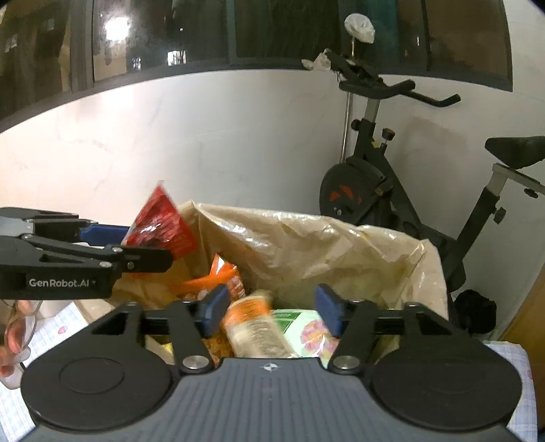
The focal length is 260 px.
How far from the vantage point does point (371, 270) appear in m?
0.23

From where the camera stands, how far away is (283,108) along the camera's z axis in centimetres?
115.9

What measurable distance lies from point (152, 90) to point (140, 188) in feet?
1.36

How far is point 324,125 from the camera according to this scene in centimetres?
128.9

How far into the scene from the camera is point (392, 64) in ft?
3.61

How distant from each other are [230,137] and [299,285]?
960mm

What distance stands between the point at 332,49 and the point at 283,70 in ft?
1.46

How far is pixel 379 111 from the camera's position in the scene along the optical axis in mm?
1155

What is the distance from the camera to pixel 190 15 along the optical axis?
0.89 m

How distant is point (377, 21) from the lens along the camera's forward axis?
3.486ft

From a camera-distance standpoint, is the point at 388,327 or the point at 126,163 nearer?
the point at 388,327

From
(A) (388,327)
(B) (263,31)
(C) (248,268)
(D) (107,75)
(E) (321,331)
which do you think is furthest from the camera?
(B) (263,31)

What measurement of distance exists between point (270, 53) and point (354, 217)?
3.039ft

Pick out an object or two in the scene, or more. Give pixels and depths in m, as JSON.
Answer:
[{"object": "lined bin", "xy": [341, 245], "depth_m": 0.242}]

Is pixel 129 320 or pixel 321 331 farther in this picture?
pixel 321 331

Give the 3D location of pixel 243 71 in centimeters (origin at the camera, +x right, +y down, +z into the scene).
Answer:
(-12.7, -67.0, 100.6)

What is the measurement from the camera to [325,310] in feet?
0.34

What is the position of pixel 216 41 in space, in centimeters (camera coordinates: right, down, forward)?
(-26.9, -86.7, 100.4)
